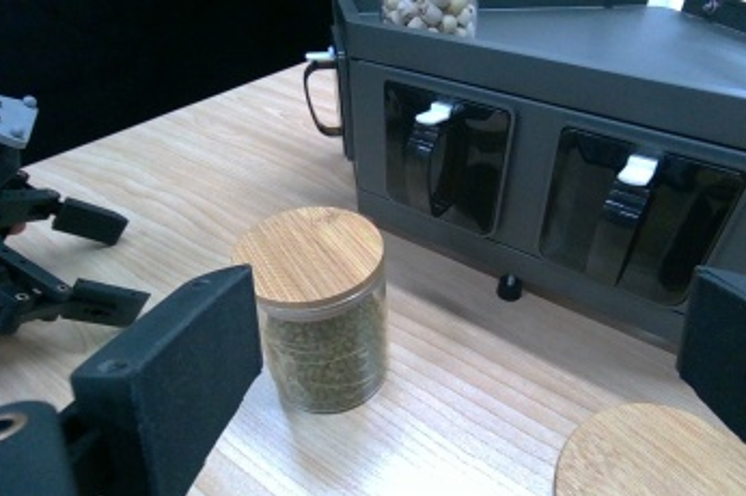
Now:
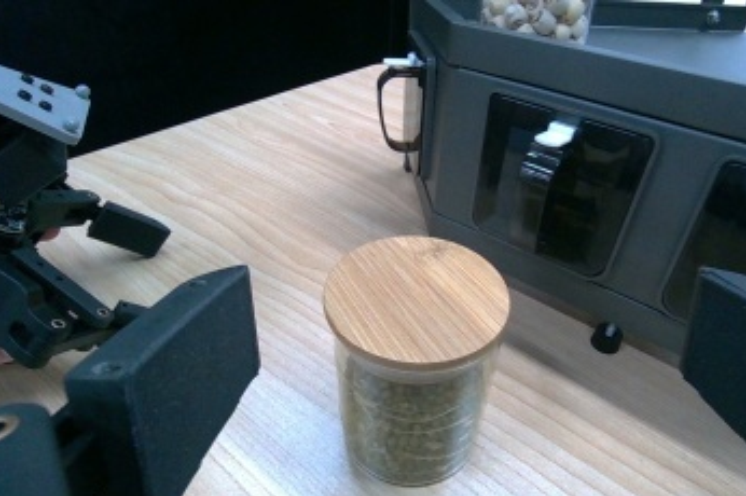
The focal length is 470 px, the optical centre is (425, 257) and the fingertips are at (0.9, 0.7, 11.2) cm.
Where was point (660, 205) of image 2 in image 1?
[526, 168]
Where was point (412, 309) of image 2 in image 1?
[301, 263]
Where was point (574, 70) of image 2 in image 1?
[448, 57]
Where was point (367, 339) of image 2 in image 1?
[261, 287]
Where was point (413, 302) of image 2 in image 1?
[302, 258]
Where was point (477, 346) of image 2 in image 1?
[347, 287]
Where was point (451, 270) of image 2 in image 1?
[339, 232]
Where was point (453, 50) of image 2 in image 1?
[352, 45]
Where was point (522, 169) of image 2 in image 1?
[413, 145]
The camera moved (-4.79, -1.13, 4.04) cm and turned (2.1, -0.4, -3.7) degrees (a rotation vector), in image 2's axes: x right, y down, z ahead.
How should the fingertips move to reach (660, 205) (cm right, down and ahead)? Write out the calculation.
Same point in image 1: (526, 168)
Lens distortion: small
With the camera's turn undone = (526, 168) rotated by (-2.1, 0.4, 3.7) degrees = (534, 192)
Disparity in x = 534 - 660 = -126 px
Pixels from centre = 534 - 425 = 109 px
Depth = (focal length × move right - pixels from centre × move ahead) / disparity = (470 × (-4.79) - 109 × 4.04) / (-126) = (-2251.3 - 440.36) / (-126) = -2691.66 / (-126) = 21.4 cm
Right of the camera = (x - centre x) × depth / focal length = (660 - 425) × 21.4 / 470 = 10.7 cm
Down from the camera = (y - centre y) × depth / focal length = (205 - 257) × 21.4 / 470 = -2.4 cm
Offset = (right, down, depth) - fingertips = (10.7, -2.4, 21.4) - (0.9, 0.7, 11.2) = (9.8, -3.1, 10.2) cm
Between the fingers? no
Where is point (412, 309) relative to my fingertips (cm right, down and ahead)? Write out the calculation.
Same point in image 1: (301, 263)
Lens distortion: small
With the camera's turn undone = (301, 263) rotated by (-2.1, 0.4, 3.7) degrees = (304, 272)
Disparity in x = 304 - 412 = -108 px
Pixels from centre = 304 - 425 = -121 px
Depth = (focal length × move right - pixels from centre × move ahead) / disparity = (470 × (-4.79) - (-121) × 4.04) / (-108) = (-2251.3 - (-488.84)) / (-108) = -1762.46 / (-108) = 16.3 cm
Right of the camera = (x - centre x) × depth / focal length = (412 - 425) × 16.3 / 470 = -0.5 cm
Down from the camera = (y - centre y) × depth / focal length = (309 - 257) × 16.3 / 470 = 1.8 cm
Offset = (right, down, depth) - fingertips = (-0.5, 1.8, 16.3) - (0.9, 0.7, 11.2) = (-1.4, 1.1, 5.1) cm
Between the fingers? no
